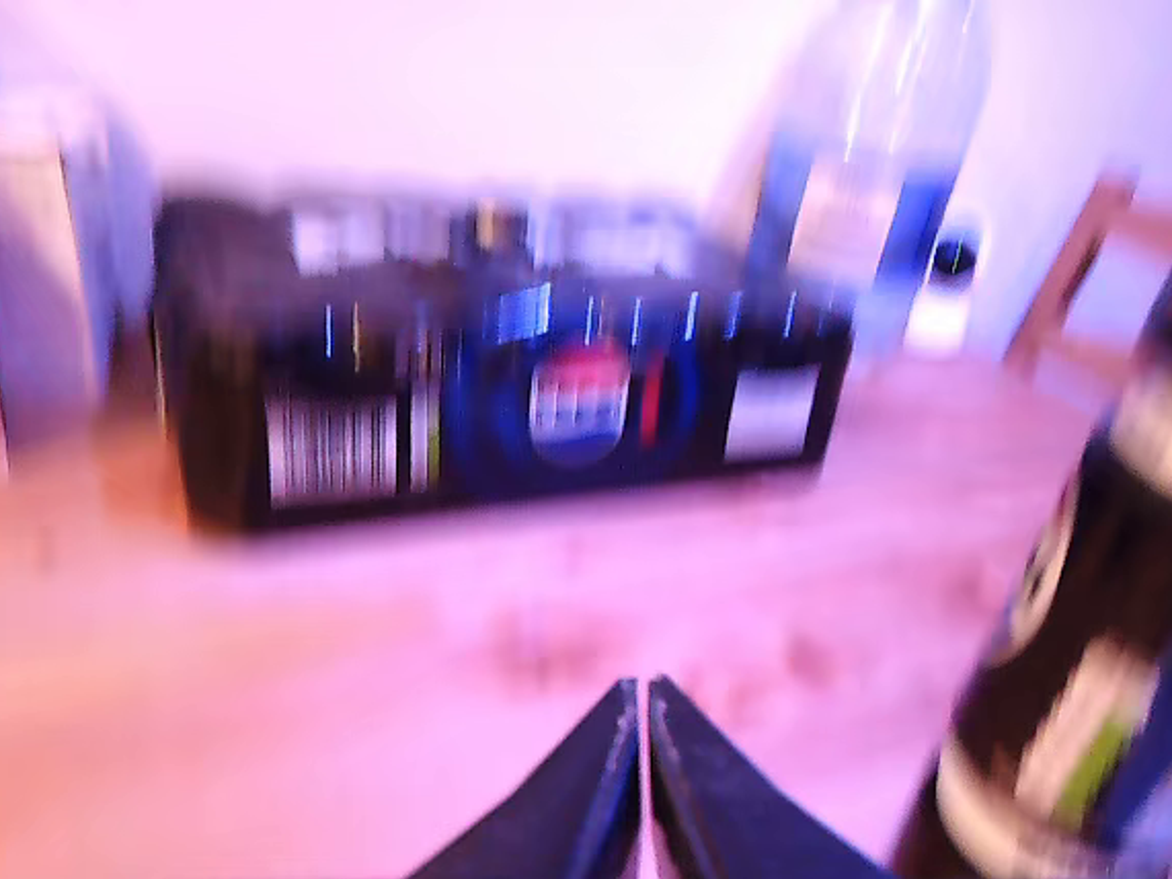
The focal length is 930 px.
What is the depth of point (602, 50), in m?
0.686
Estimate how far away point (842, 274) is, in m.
0.747
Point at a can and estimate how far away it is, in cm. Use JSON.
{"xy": [1097, 748], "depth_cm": 21.1}
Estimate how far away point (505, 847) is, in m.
0.086
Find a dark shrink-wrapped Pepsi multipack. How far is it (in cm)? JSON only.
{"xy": [376, 354], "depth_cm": 44.1}
